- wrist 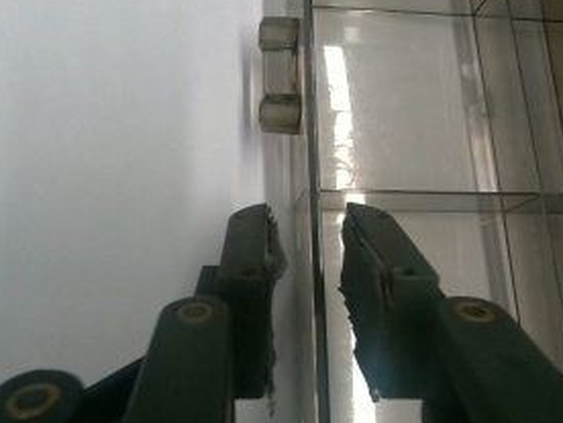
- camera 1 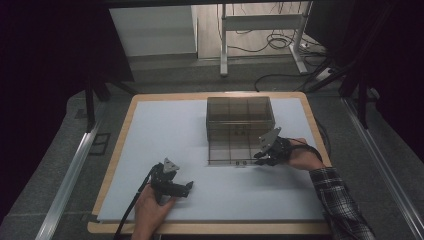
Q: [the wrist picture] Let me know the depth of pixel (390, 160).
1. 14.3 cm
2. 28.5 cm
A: 1.
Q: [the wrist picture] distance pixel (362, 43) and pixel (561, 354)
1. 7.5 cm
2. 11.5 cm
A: 2.
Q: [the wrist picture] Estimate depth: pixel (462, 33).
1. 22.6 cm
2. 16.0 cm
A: 2.
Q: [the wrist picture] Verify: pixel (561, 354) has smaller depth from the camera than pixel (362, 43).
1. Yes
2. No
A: 1.
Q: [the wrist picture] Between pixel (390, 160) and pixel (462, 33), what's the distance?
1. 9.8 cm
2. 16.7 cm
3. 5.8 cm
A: 3.
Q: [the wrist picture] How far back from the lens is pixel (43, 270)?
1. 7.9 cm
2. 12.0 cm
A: 2.
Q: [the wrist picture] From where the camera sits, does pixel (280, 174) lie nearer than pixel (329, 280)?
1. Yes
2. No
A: 2.
